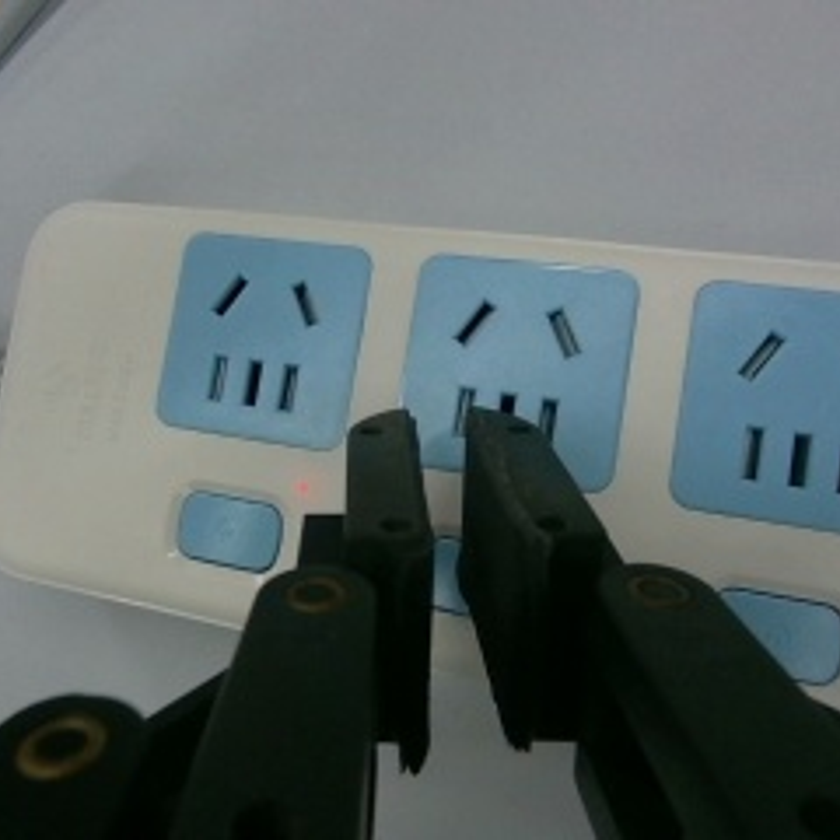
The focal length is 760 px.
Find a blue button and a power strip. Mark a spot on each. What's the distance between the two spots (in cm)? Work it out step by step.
Blue button: at (225, 526), depth ≈ 12.5 cm
Power strip: at (796, 411), depth ≈ 10.7 cm
Gap in the image plane ≈ 8.7 cm
Depth gap = 12.5 - 10.7 = 1.8 cm
Total distance = √(gap in the image plane² + depth gap²) = √(8.7² + 1.8²) = 8.9 cm
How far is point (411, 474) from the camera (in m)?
0.085
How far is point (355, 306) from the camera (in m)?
0.124
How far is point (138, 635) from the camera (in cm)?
15.8
